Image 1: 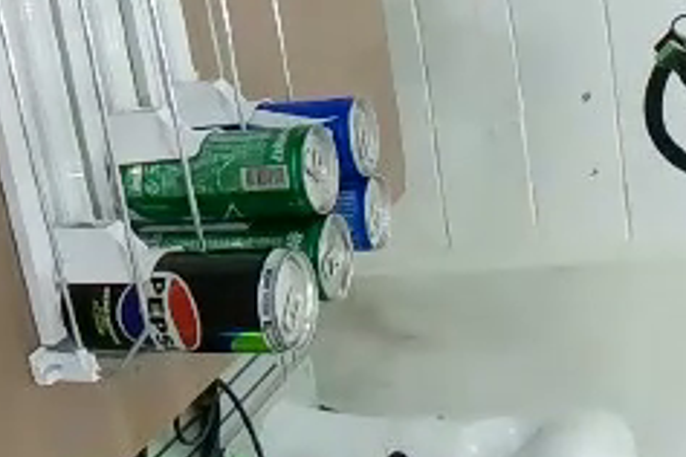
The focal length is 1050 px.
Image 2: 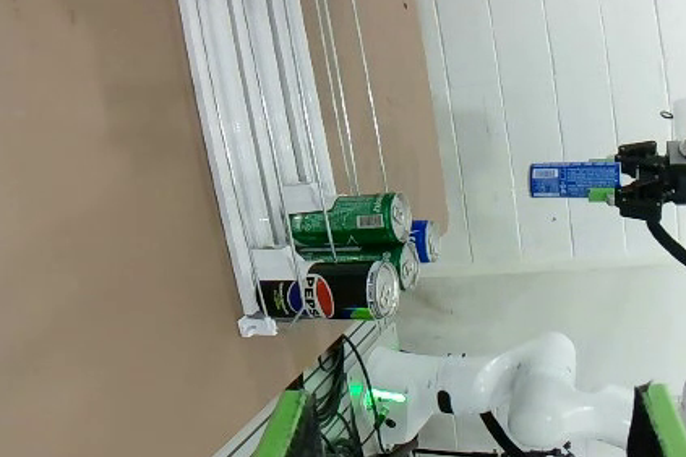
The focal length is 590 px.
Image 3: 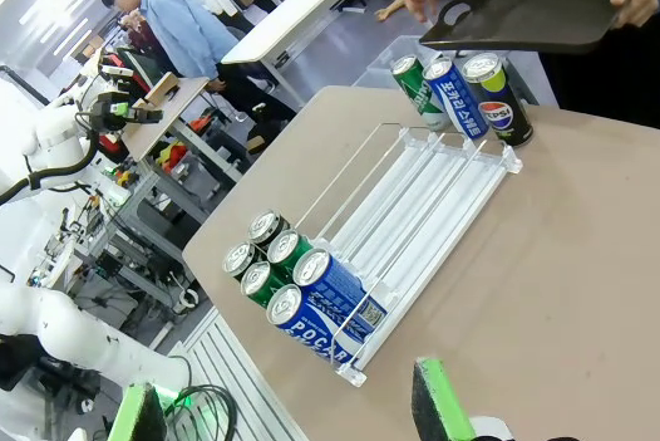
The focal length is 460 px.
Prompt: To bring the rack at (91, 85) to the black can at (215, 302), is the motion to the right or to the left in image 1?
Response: Right

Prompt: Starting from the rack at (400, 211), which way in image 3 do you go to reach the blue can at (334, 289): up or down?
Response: Down

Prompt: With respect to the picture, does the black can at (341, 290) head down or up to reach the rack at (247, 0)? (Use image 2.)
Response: Up

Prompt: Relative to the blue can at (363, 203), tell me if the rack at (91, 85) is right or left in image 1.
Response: Left

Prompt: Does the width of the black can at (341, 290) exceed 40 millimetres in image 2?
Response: Yes

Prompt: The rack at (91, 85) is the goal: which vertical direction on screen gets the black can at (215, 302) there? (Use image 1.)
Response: Up

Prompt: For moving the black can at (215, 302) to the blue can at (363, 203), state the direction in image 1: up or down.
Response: Up

